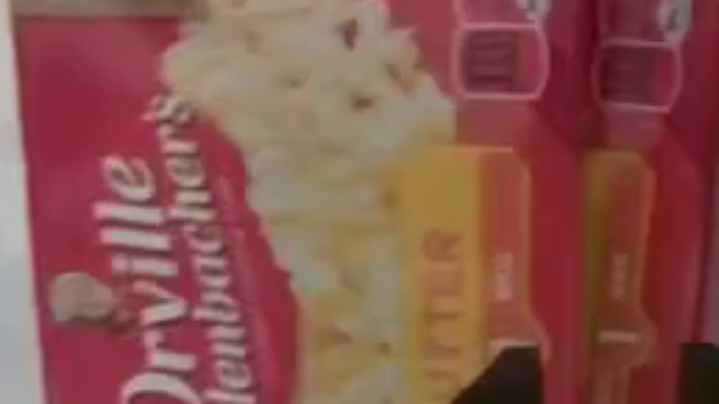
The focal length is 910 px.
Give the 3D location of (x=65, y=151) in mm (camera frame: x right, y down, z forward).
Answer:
(-49, -9, 166)

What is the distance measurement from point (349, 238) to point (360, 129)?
0.018 meters

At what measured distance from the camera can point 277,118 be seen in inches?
5.95

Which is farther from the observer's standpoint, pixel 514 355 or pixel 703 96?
pixel 703 96

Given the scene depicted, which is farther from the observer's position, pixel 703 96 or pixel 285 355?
pixel 285 355

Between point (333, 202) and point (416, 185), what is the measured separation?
15 millimetres

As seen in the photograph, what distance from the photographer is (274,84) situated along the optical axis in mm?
151

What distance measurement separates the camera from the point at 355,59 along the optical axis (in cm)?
14.5

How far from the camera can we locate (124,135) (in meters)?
0.162

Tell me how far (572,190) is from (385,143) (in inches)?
1.20

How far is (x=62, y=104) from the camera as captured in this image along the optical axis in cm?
16.5

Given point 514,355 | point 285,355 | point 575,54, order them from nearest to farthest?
1. point 514,355
2. point 575,54
3. point 285,355

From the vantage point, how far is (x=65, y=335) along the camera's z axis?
170mm

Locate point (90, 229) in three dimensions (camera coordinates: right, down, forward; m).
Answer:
(-0.046, 0.005, 0.166)

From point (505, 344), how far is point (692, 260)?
0.105ft

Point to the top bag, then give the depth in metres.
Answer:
(291, 196), 0.152 metres

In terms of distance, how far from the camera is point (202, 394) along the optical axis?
0.534ft

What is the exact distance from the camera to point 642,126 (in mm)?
136
